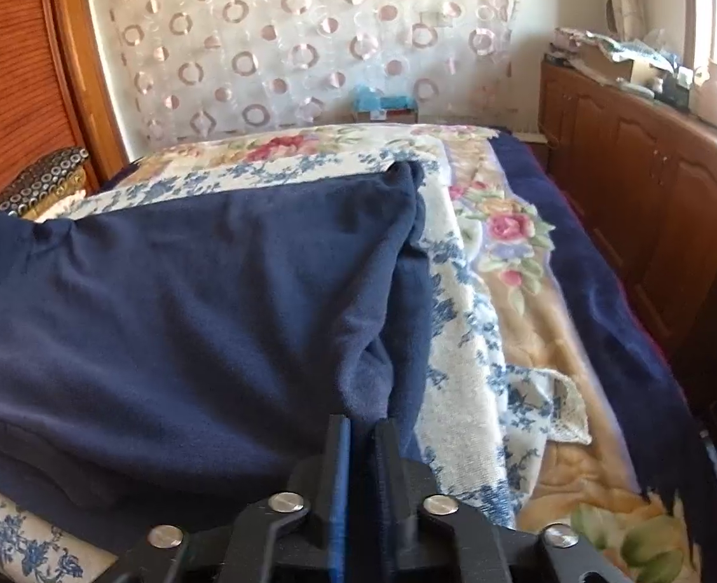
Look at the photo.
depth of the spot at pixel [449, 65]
about 69.1 in

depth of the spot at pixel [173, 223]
about 12.5 in

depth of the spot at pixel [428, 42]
about 66.9 in

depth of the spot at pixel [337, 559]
about 2.4 in

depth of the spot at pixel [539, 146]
about 72.6 in

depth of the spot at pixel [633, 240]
about 45.6 in

